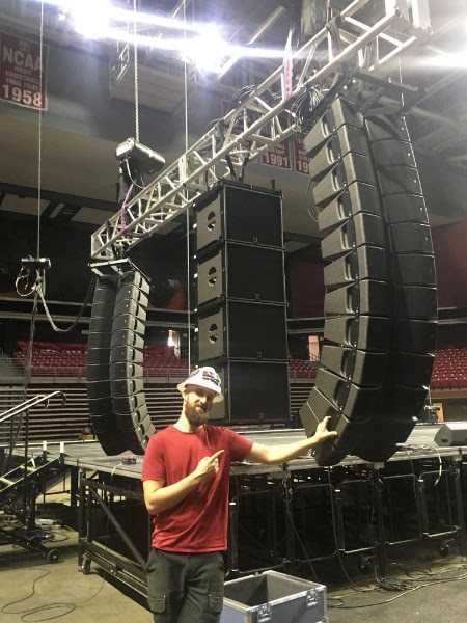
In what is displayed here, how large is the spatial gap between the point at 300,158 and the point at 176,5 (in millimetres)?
4013

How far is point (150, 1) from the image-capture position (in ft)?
30.1

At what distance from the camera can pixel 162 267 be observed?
651 inches

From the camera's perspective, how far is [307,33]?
4.07 metres

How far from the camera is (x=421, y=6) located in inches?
137

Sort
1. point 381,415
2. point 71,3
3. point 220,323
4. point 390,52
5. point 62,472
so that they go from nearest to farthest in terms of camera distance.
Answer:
point 381,415
point 390,52
point 220,323
point 62,472
point 71,3

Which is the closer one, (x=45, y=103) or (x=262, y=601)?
(x=262, y=601)

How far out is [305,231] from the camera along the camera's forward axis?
1619 cm

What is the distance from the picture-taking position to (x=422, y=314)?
2.71 metres

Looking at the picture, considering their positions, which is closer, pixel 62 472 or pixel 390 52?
pixel 390 52

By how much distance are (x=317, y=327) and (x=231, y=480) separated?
45.5 feet

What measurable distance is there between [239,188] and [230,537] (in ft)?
9.25

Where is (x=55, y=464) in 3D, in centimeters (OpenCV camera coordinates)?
(-189, 163, 566)

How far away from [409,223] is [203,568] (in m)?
1.92

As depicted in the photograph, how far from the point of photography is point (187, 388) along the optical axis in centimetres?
205

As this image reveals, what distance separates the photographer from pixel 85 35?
9281mm

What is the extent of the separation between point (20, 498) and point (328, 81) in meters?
6.33

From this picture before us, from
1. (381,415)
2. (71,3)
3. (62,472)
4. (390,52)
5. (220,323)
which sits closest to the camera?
(381,415)

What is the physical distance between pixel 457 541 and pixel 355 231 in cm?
374

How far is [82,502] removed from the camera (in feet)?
16.7

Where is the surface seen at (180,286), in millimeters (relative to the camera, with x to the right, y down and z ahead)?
(-1680, -799, 16719)

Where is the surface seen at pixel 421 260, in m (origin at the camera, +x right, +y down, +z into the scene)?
(0.97, -0.26, 2.74)

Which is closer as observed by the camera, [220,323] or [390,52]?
[390,52]
